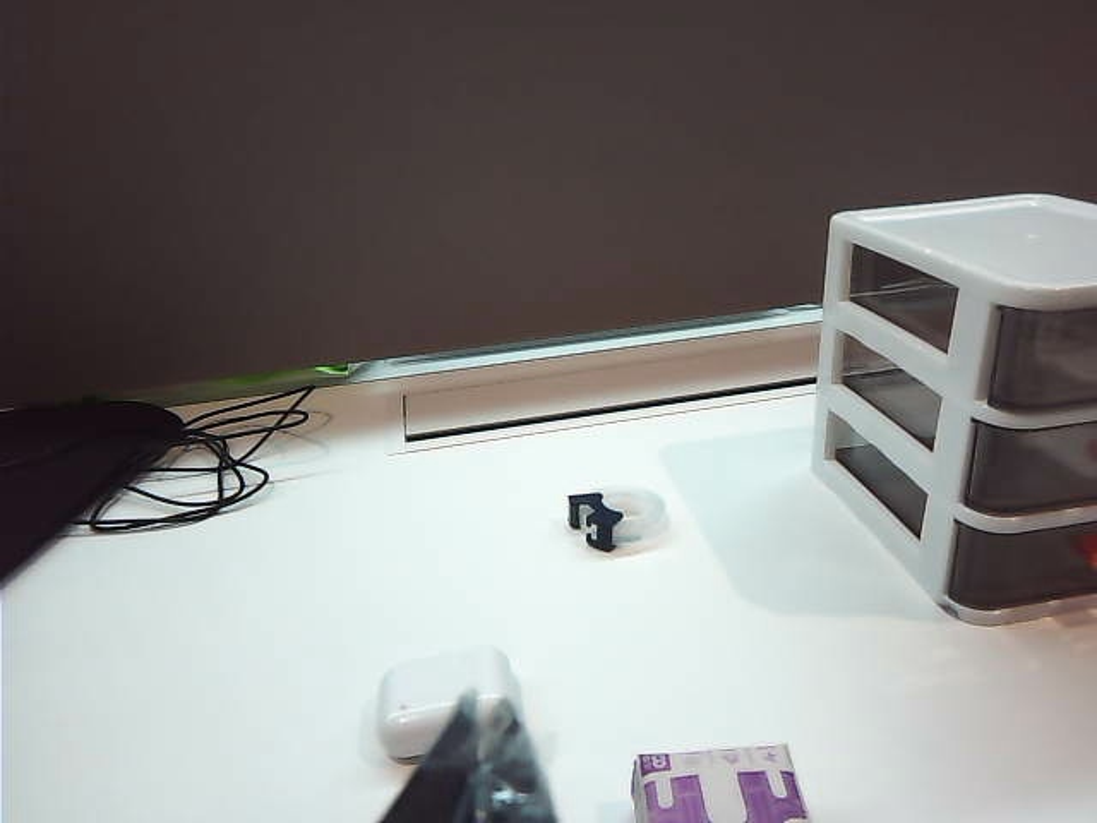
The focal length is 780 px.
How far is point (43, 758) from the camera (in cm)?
32.1
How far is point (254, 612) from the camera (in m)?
0.401
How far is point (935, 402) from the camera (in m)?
0.379
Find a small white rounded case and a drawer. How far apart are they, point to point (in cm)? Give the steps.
Small white rounded case: at (448, 700), depth ≈ 30.9 cm
Drawer: at (969, 403), depth ≈ 33.2 cm
Difference across the image ≈ 24.8 cm
Depth difference = 33.2 − 30.9 = 2.3 cm
Distance = √(difference across the image² + depth difference²) = √(24.8² + 2.3²) = 24.9 cm
